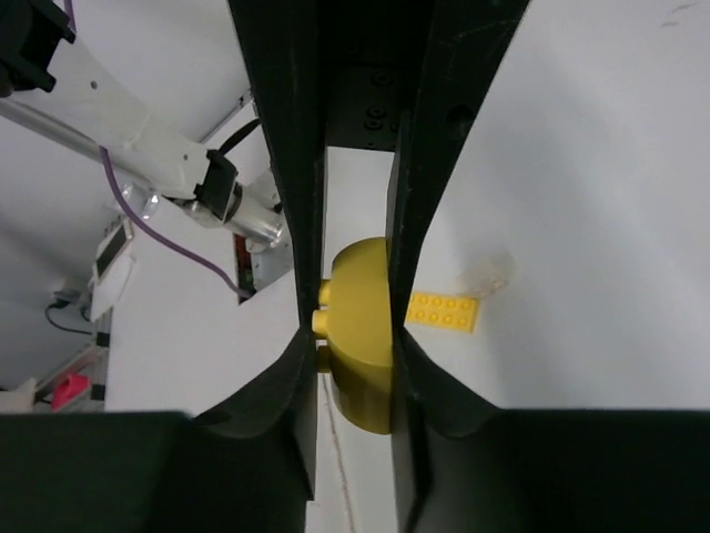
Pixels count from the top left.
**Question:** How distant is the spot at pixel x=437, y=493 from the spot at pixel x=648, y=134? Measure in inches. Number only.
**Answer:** 16.6

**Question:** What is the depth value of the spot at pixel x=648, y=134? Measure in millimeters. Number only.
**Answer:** 374

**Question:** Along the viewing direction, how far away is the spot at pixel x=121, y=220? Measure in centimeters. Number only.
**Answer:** 101.1

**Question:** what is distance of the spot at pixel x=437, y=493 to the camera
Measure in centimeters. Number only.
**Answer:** 6.0

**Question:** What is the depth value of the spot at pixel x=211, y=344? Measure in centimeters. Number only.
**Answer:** 65.1

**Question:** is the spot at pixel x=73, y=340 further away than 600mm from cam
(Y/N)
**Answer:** Y

